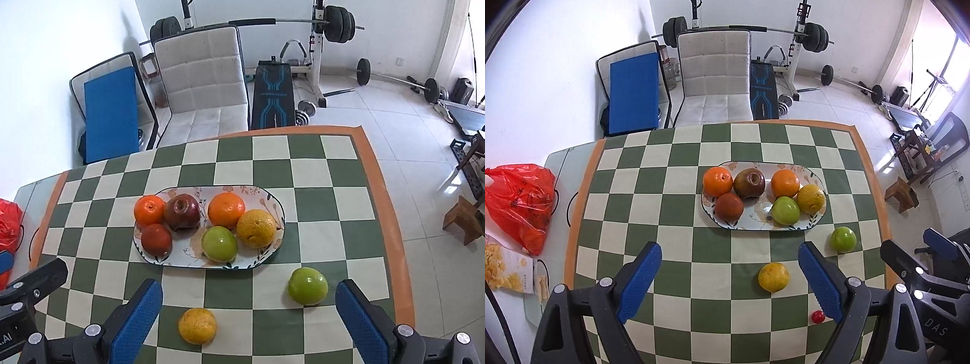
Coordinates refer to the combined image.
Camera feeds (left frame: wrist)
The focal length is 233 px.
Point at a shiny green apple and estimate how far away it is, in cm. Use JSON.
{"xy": [308, 286], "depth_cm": 30.7}
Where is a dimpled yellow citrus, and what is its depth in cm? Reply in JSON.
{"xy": [198, 326], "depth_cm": 29.2}
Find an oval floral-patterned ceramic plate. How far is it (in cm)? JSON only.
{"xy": [268, 196], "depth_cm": 40.7}
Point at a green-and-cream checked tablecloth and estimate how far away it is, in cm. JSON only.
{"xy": [272, 157], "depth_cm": 48.5}
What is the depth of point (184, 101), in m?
1.03
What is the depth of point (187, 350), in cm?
32.0
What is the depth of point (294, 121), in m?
1.39
